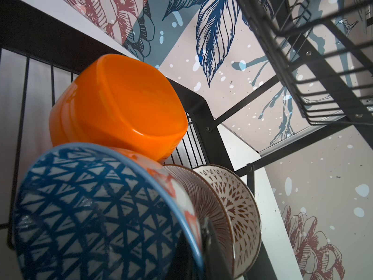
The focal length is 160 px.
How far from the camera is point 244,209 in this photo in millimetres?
170

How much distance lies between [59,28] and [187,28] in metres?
0.262

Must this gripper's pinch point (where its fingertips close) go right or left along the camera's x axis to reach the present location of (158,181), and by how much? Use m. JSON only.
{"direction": "left", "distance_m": 0.018}

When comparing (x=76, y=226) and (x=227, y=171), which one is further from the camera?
(x=227, y=171)

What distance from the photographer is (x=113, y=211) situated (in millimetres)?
130

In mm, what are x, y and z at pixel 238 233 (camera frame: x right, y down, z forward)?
(57, 94, 167)

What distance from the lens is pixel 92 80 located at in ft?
0.411

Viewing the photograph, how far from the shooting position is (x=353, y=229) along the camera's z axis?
1.373 ft

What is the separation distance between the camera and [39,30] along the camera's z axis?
157 millimetres

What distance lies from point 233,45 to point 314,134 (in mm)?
286

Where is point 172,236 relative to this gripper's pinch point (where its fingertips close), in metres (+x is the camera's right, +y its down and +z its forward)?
(-0.015, 0.016, 0.021)

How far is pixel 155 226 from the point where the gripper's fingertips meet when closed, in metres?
0.043

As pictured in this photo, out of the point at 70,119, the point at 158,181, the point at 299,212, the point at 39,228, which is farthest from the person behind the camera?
the point at 299,212

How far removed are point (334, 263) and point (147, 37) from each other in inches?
29.72

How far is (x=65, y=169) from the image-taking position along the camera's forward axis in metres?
0.100

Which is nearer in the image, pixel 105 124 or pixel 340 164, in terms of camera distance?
pixel 105 124

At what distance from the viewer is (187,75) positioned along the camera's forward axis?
1.397ft

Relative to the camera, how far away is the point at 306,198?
532mm

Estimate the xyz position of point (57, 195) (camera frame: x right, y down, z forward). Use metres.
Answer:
(-0.083, 0.033, 0.109)

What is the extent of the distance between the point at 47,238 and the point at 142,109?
4.01 inches

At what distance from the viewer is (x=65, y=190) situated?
0.110 meters

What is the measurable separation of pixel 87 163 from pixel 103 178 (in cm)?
2.1

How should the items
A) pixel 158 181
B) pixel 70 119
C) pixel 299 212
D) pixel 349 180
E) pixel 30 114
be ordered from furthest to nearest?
pixel 299 212 → pixel 349 180 → pixel 30 114 → pixel 70 119 → pixel 158 181

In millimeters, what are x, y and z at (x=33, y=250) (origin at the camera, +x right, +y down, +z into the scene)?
(-93, 63, 105)

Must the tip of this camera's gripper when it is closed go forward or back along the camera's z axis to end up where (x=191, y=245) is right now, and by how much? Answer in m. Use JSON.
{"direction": "back", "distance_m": 0.030}

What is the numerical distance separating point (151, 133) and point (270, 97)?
19.23 inches

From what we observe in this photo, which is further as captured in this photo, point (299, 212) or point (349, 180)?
point (299, 212)
